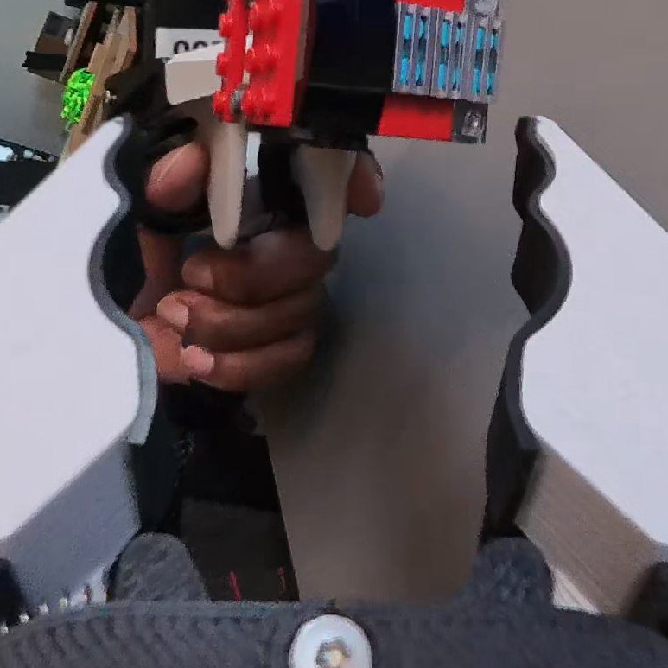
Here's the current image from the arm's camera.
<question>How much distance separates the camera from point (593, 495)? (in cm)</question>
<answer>It's about 7.1 centimeters away.</answer>
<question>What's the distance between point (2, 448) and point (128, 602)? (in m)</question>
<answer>roughly 0.022 meters</answer>
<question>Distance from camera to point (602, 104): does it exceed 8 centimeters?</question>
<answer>Yes</answer>
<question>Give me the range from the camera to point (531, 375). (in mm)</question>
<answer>Looks like 81 millimeters.</answer>
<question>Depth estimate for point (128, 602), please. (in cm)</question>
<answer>The depth is 6.2 centimeters.</answer>
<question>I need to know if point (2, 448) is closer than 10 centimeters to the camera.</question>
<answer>Yes</answer>
